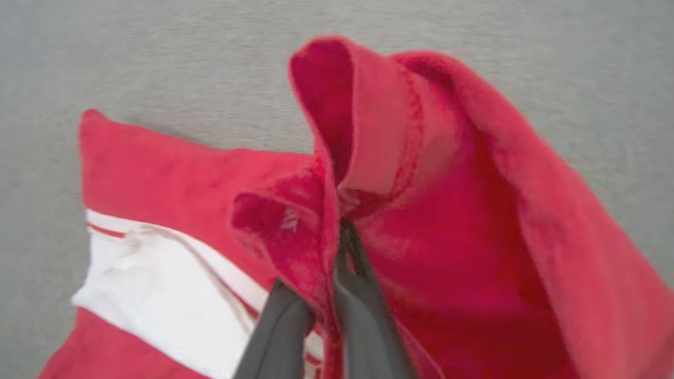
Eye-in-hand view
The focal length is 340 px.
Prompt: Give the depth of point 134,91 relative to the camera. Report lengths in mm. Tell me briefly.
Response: In this image, the depth of point 134,91 is roughly 236 millimeters.

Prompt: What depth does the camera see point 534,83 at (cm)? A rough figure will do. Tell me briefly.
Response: Point 534,83 lies at roughly 21 centimeters from the camera.

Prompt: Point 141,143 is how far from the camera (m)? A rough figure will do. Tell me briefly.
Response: The camera is separated from point 141,143 by 0.19 meters.

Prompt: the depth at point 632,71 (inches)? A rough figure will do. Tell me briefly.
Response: Looking through the camera, point 632,71 is about 8 inches away.

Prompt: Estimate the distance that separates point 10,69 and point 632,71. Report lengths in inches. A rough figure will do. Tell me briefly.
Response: The segment joining point 10,69 and point 632,71 has a length of 18 inches.

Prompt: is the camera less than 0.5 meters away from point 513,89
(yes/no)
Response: Yes

